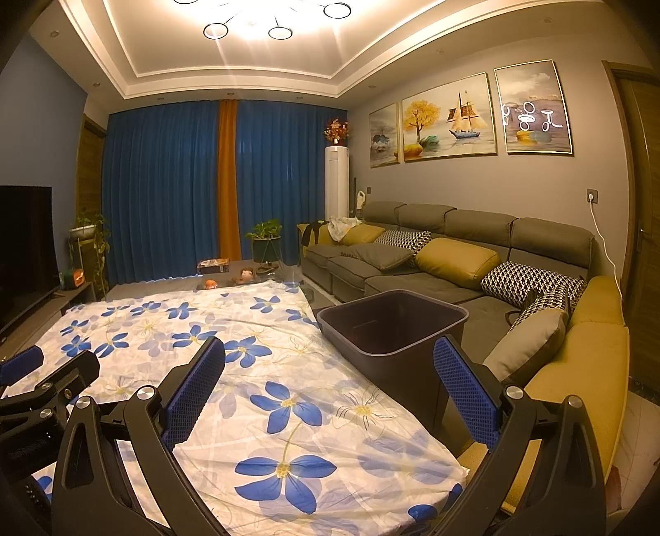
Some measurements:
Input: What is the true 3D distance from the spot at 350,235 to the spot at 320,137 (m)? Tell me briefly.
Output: Taking depth into account, the spot at 350,235 and the spot at 320,137 are 1.777m apart.
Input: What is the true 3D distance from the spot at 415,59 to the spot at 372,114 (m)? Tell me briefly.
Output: Taking depth into account, the spot at 415,59 and the spot at 372,114 are 1.210m apart.
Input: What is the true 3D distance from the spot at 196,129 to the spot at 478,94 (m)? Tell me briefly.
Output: Taking depth into account, the spot at 196,129 and the spot at 478,94 are 3.284m apart.
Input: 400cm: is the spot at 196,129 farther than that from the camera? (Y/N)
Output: N
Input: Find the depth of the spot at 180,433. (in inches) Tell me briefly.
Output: The range from the camera to the spot at 180,433 is 2.5in.
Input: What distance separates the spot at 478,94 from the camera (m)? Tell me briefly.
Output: In this image, the depth of the spot at 478,94 is roughly 1.539m.
